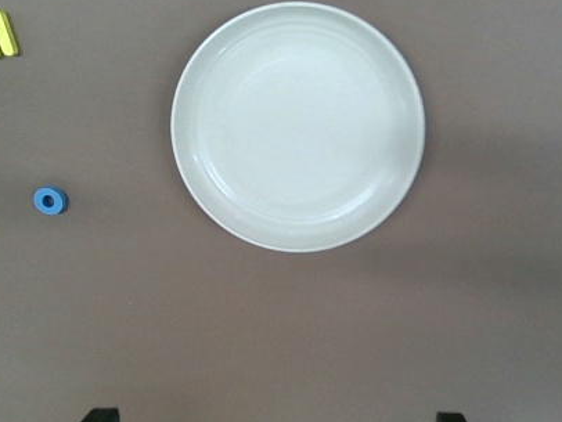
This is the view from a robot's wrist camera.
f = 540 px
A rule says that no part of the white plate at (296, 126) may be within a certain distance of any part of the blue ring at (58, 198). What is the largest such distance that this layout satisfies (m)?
Approximately 0.112 m.

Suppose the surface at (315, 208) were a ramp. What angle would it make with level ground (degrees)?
Approximately 8 degrees.

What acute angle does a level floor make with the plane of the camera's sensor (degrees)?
Approximately 20 degrees.

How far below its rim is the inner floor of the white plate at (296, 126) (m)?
Approximately 0.018 m.

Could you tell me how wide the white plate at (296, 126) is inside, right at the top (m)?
Approximately 0.186 m.

